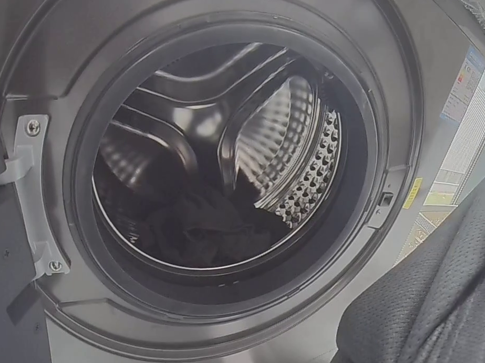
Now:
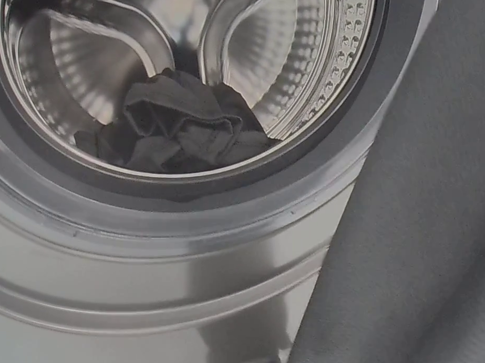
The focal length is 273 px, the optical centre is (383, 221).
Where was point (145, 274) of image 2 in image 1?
[210, 331]
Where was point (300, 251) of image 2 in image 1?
[287, 311]
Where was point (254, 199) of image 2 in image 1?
[267, 289]
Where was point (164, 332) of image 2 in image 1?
[214, 356]
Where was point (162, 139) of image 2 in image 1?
[206, 243]
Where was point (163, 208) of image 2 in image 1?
[219, 297]
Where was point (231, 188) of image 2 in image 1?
[251, 275]
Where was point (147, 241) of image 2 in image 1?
[214, 316]
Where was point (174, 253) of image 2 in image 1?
[226, 320]
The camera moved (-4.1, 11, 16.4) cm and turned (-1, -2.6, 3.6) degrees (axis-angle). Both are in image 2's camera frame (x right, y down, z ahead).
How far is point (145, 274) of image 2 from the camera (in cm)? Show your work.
Same point in image 1: (210, 331)
Lens distortion: too large to triangulate
Estimated depth ≈ 13.7 cm
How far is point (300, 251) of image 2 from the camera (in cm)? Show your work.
Same point in image 1: (287, 311)
Lens distortion: too large to triangulate
Estimated depth ≈ 22.7 cm
